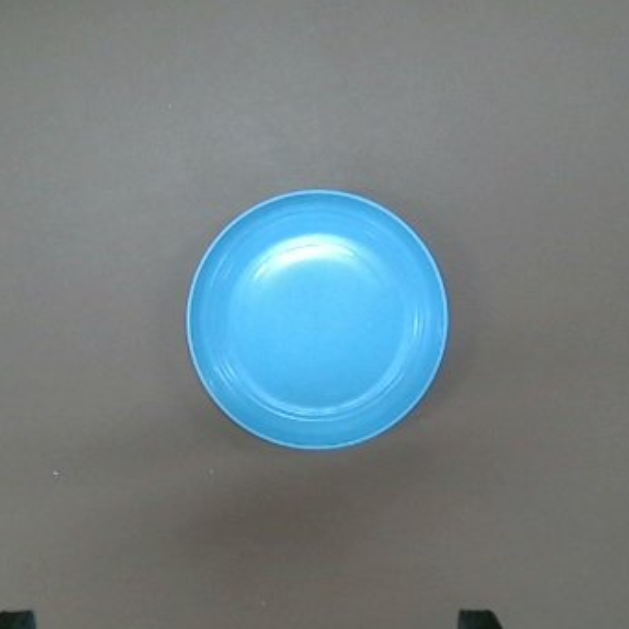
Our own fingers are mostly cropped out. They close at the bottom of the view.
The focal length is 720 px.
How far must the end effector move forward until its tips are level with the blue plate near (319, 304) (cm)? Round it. 40 centimetres ahead.
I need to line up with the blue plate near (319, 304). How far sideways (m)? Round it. Around 0.03 metres to the right.
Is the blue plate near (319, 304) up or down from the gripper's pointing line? The gripper should go up.
